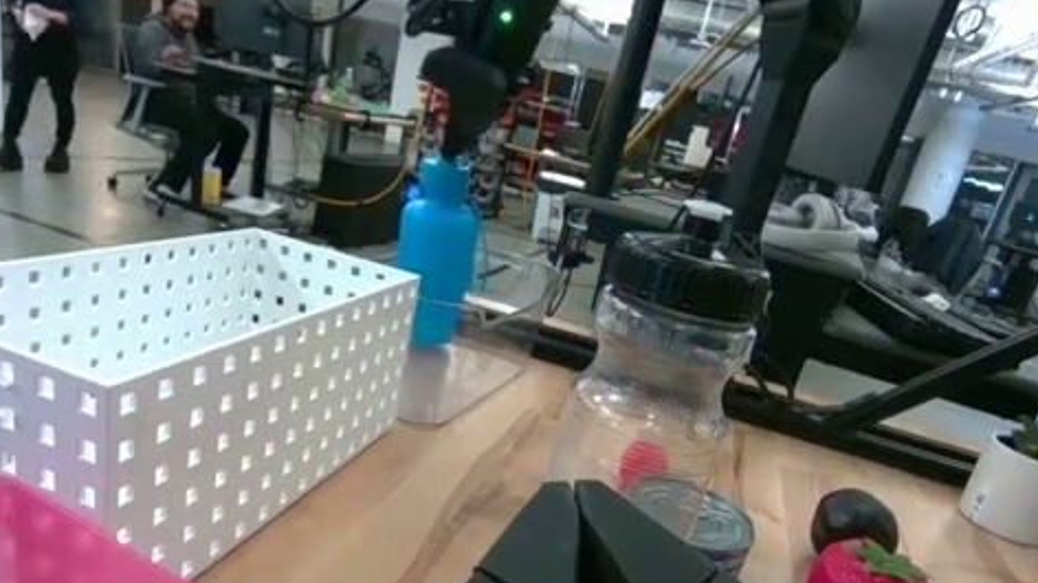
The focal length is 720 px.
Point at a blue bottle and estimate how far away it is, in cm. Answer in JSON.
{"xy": [438, 249], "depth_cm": 67.9}
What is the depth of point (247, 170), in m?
4.81
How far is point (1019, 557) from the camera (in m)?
0.57
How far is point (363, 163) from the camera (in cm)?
452.5
